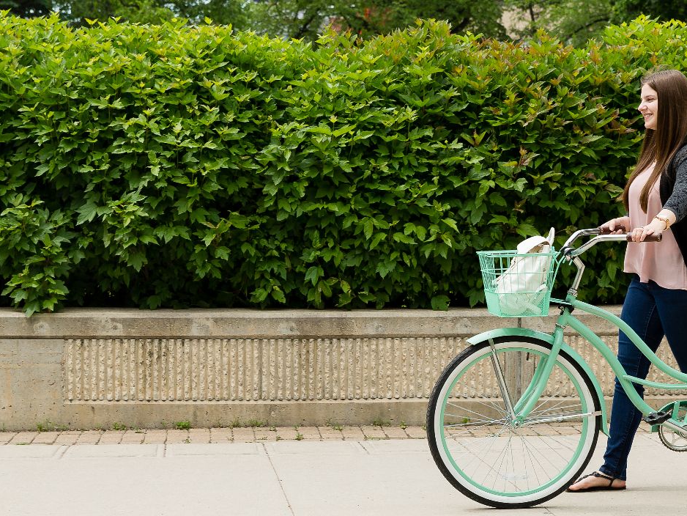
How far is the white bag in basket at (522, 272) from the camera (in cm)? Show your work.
Opposite edges: (550, 228), (519, 316)
Real size ≈ 36.6 cm
Size in the image = sqrt((550 - 519)^2 + (316 - 228)^2) = 93 px
Focal length ≈ 2150 px
Distance from the camera = focal length * real size / size in the image = 2150 * 36.6 / 93 = 846.1 cm
